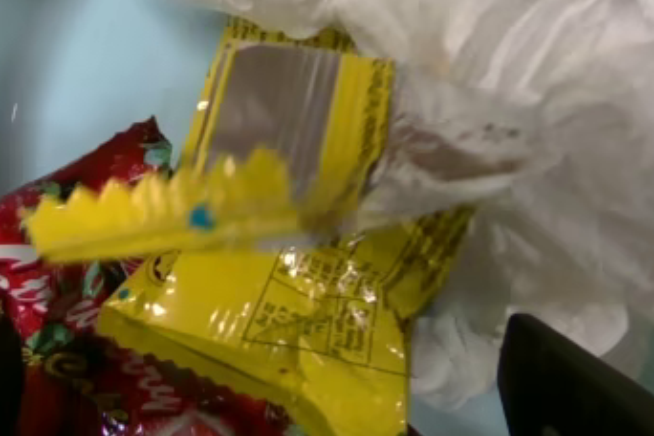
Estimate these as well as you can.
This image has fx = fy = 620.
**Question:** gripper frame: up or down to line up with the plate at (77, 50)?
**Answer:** up

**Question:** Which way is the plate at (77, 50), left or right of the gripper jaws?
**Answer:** left

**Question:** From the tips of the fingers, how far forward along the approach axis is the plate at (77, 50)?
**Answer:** ~58 mm

